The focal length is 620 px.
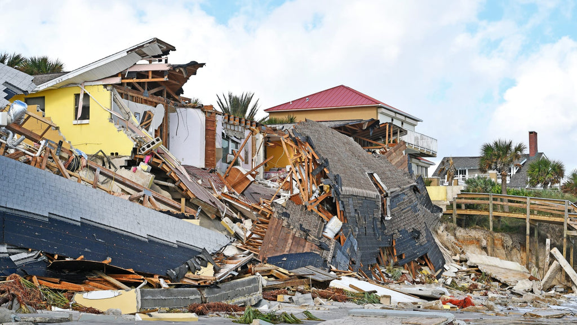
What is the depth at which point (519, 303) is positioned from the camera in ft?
53.2

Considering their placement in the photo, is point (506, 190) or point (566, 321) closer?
point (566, 321)

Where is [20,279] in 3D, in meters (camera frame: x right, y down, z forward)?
(-4.29, 1.87, 9.85)

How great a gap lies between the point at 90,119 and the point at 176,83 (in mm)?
3734

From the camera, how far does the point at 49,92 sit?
71.1 ft

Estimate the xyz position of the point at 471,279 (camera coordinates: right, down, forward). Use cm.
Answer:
(667, 426, 2244)

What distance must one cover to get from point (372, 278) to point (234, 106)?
2604 centimetres

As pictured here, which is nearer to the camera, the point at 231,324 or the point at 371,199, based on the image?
the point at 231,324

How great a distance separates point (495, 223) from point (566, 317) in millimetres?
18308

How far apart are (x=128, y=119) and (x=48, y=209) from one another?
982 centimetres

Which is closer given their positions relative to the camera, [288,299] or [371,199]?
[288,299]

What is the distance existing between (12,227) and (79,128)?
11.0 metres

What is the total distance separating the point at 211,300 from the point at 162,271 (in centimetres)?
120

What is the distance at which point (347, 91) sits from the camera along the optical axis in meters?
44.5

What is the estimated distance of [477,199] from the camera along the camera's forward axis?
1201 inches

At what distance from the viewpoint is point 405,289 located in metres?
15.8

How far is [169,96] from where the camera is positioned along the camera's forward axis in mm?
24016

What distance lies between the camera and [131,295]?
33.8 ft

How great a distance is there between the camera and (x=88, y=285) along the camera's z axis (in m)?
11.0

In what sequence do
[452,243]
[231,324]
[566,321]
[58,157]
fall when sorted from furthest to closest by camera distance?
1. [452,243]
2. [58,157]
3. [566,321]
4. [231,324]

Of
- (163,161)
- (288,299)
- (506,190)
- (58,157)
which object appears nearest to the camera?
(288,299)

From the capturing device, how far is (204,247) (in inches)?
551

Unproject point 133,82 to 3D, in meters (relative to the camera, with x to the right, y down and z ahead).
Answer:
(-5.49, -2.84, 21.75)
